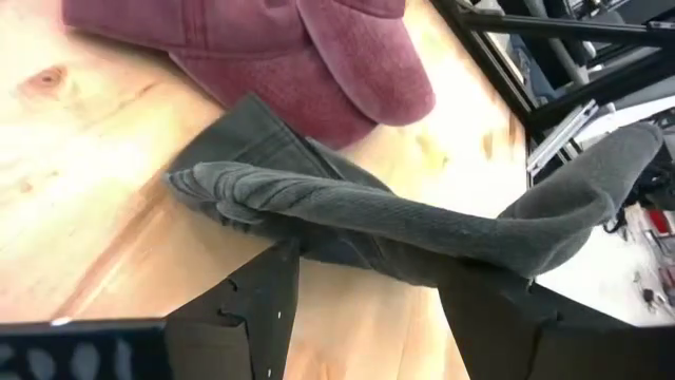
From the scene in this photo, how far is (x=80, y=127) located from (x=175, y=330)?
0.165 metres

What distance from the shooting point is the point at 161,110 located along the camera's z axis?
184 mm

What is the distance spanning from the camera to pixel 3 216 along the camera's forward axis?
0.427ft

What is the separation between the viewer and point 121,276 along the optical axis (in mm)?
149

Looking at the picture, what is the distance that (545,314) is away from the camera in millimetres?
63

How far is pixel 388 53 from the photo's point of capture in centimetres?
23.0

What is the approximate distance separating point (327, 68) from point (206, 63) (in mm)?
73

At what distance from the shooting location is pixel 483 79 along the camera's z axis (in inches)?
21.17

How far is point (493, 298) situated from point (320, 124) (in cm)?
17.5

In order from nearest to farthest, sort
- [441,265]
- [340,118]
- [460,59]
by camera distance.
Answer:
[441,265] < [340,118] < [460,59]

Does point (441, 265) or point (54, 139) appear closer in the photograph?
point (441, 265)

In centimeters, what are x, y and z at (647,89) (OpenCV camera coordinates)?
(44.9, -15.2, 49.4)

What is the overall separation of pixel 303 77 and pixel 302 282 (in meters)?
0.127

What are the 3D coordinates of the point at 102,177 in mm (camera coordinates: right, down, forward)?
(-109, -7, 156)

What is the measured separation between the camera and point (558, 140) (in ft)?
1.784

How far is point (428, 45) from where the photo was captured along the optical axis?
1.448 ft

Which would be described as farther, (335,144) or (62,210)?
(335,144)
